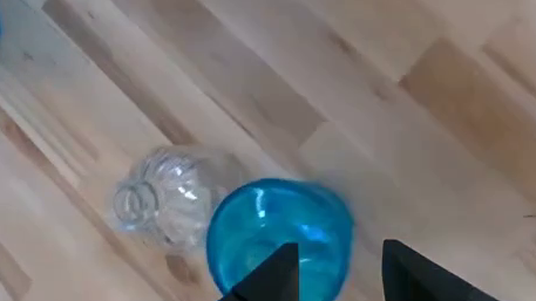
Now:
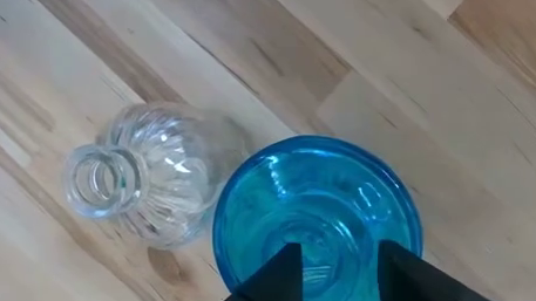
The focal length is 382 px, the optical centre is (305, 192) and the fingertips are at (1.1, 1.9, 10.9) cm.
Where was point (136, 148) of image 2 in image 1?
[158, 180]
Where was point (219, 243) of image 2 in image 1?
[211, 254]
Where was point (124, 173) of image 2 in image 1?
[147, 200]
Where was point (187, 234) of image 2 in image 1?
[192, 245]
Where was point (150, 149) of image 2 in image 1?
[168, 181]
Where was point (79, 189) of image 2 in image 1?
[116, 209]
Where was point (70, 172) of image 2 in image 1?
[111, 198]
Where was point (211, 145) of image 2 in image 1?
[214, 178]
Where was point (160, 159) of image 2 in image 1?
[174, 189]
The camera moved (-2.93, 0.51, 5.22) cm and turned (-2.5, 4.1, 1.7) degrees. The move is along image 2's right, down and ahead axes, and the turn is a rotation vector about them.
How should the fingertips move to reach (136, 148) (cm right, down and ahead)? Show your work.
Same point in image 1: (158, 180)
Lens distortion: small
Without the rotation = (158, 180) rotated by (2.5, -4.1, -1.7) degrees = (125, 168)
Parallax in y = 168 - 148 = 20 px
Pixels from centre = 168 - 192 = -24 px
Depth = (focal length * move down - pixels from centre * move ahead) / parallax = (382 * 0.51 - (-24) * 5.22) / 20 = (194.82 - (-125.28)) / 20 = 320.1 / 20 = 16.0 cm
Right of the camera = (x - centre x) * depth / focal length = (136 - 305) * 16.0 / 382 = -7.1 cm
Down from the camera = (y - centre y) * depth / focal length = (148 - 192) * 16.0 / 382 = -1.8 cm
From the fingertips = (right, down, depth) - fingertips = (-7.1, -1.8, 16.0) - (1.1, 1.9, 10.9) = (-8.2, -3.7, 5.1) cm
Would the fingertips close on that exact spot? no
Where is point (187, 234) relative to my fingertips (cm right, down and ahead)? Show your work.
Same point in image 1: (192, 245)
Lens distortion: small
Without the rotation = (192, 245) rotated by (2.5, -4.1, -1.7) degrees = (164, 233)
Parallax in x = 164 - 187 = -23 px
Pixels from centre = 164 - 305 = -141 px
Depth = (focal length * move right - pixels from centre * move ahead) / parallax = (382 * (-2.93) - (-141) * 5.22) / (-23) = (-1119.26 - (-736.02)) / (-23) = -383.24 / (-23) = 16.7 cm
Right of the camera = (x - centre x) * depth / focal length = (187 - 305) * 16.7 / 382 = -5.2 cm
Down from the camera = (y - centre y) * depth / focal length = (234 - 192) * 16.7 / 382 = 1.8 cm
From the fingertips = (right, down, depth) - fingertips = (-5.2, 1.8, 16.7) - (1.1, 1.9, 10.9) = (-6.3, -0.1, 5.8) cm
Would the fingertips close on that exact spot? no
